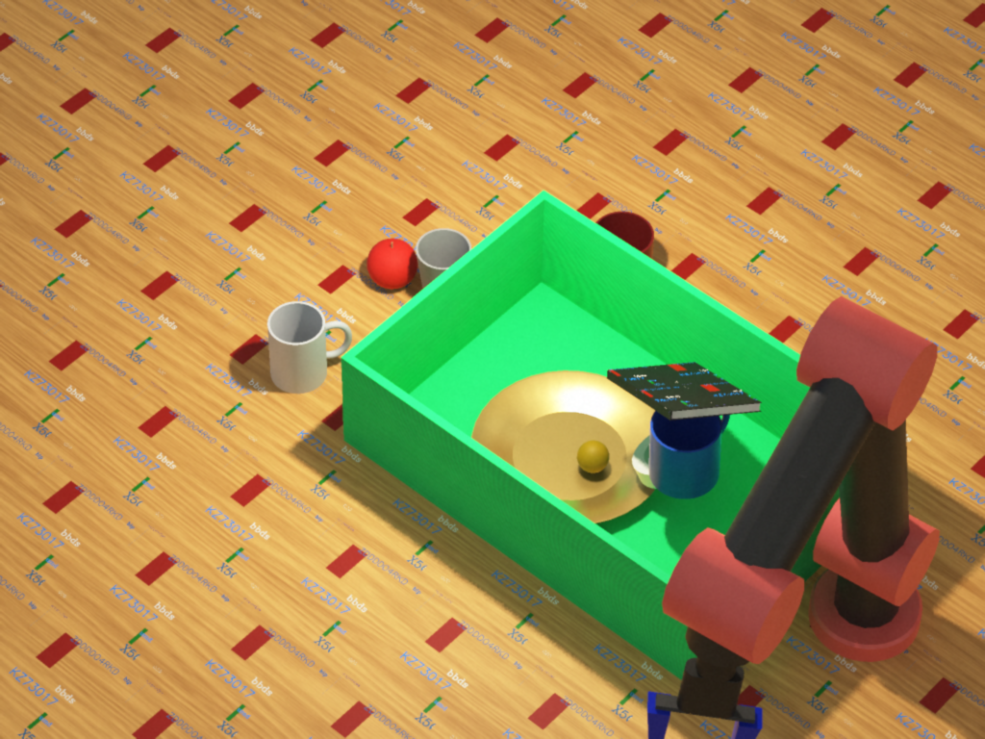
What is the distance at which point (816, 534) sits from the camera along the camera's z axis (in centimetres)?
400.4

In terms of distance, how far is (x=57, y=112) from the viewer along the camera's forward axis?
460.1cm

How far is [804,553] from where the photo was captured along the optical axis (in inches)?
157.82

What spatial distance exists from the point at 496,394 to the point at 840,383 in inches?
34.52

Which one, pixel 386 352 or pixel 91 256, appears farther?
pixel 91 256

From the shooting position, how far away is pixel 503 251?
4254 mm

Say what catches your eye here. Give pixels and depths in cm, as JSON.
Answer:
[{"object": "plate", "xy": [555, 432], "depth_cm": 421.5}, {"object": "book", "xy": [683, 391], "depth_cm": 400.9}]

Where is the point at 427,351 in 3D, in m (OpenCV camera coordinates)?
(-0.087, -0.024, 4.236)

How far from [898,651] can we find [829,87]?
101.9 centimetres

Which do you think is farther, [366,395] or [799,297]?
[799,297]

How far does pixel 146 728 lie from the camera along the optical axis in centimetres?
390.9

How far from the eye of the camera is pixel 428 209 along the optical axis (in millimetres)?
4485

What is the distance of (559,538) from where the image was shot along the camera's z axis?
3.968 m

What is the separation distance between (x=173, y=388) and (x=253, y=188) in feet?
1.257

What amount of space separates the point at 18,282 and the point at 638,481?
3.011ft

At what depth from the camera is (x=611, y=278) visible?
4.269 metres

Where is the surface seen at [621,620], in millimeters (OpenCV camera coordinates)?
(163, 315, 3981)
